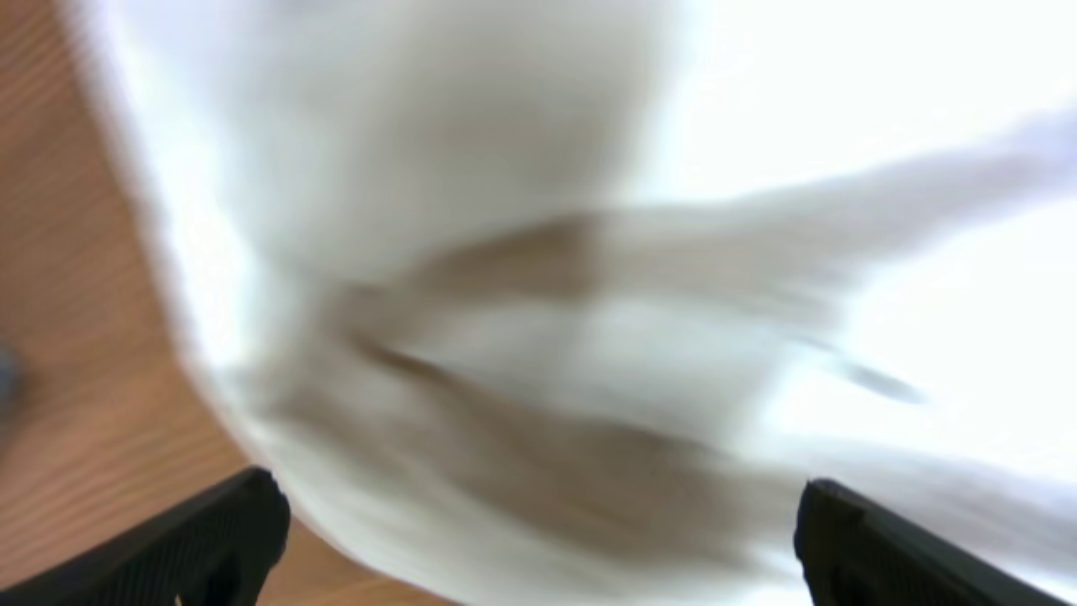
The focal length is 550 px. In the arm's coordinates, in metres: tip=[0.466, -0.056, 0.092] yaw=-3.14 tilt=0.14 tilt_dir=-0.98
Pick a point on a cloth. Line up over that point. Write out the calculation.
Cloth: pixel (559, 229)
Spot straight below the gripper: (560, 306)
Error right in the image ≈ -0.001 m
Error up in the image ≈ 0.027 m
Image right, in the arm's axes = (cos(yaw), sin(yaw)) = (cos(-3.14), sin(-3.14)) = (-1.000, -0.002)
Image up, in the arm's axes = (-sin(yaw), cos(yaw)) = (0.002, -1.000)
Move = error right * image right + error up * image up = -0.001 * (-1.000, -0.002) + 0.027 * (0.002, -1.000) = (0.001, -0.027) m
New position = tip + move = (0.466, -0.056) + (0.001, -0.027) = (0.467, -0.083) m
Distance to move = sqrt(0.001^2 + (-0.027)^2) = 0.027 m
Lined up before moving (within 0.02 m)? 0.027 >= 0.02, so no
